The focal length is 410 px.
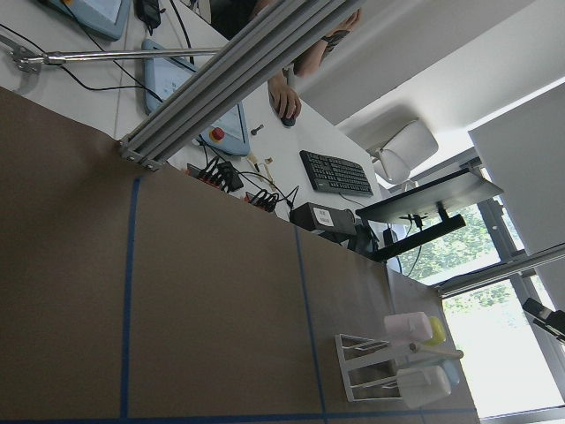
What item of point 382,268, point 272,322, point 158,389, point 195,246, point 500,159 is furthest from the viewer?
point 500,159

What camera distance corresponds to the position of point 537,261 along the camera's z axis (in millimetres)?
1272

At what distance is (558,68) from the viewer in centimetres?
232.8

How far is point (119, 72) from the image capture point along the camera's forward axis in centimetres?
85.6

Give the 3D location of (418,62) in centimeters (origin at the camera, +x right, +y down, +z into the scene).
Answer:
(74.0, -83.4, 224.9)

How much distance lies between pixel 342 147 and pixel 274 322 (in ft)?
3.465

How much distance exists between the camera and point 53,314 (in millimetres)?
469

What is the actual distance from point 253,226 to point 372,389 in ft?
1.442

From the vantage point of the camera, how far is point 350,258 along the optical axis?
3.536 ft

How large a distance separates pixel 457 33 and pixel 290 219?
64.81 inches

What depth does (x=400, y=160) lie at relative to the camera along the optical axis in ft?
8.710

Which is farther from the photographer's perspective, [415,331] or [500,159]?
[500,159]

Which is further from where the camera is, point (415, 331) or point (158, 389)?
point (415, 331)

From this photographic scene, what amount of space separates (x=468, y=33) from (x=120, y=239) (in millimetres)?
2151

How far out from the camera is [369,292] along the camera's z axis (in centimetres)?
107.8

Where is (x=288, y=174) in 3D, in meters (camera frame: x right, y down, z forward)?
(0.016, -0.120, 1.230)

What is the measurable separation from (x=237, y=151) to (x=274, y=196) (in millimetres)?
151

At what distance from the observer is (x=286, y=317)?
0.782 meters

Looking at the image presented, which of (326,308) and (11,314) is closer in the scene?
(11,314)

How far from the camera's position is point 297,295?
2.744 feet

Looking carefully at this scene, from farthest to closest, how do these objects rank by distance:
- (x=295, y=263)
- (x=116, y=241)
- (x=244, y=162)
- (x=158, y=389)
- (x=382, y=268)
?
(x=382, y=268) > (x=244, y=162) > (x=295, y=263) > (x=116, y=241) > (x=158, y=389)

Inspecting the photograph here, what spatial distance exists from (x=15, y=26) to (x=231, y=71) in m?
0.467

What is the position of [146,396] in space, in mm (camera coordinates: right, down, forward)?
(-171, 227, 511)
